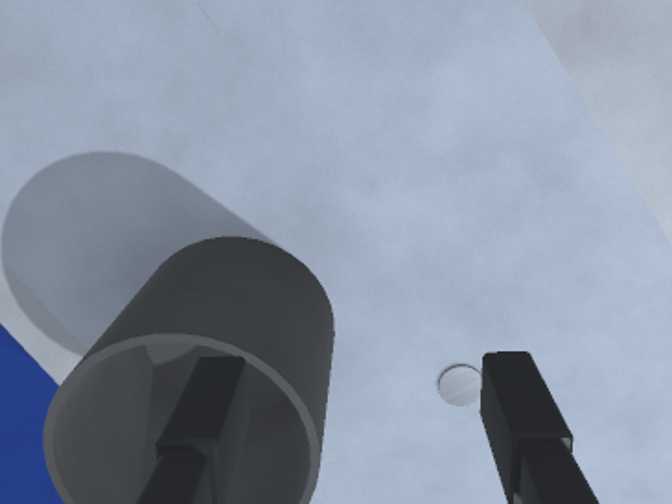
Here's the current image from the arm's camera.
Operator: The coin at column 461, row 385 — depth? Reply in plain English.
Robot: It's 11.4 in away.
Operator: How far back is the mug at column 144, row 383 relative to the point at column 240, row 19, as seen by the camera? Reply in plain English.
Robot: Something like 1.6 in.
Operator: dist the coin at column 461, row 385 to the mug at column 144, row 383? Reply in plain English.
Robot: I'd say 5.5 in.
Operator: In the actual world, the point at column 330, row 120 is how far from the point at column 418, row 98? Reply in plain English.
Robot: About 1.4 in, straight-line.
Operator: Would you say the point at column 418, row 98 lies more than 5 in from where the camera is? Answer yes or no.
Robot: yes
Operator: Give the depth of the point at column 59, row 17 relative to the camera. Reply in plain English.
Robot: About 9.5 in.
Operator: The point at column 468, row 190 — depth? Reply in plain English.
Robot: The camera is 10.2 in from the point at column 468, row 190.
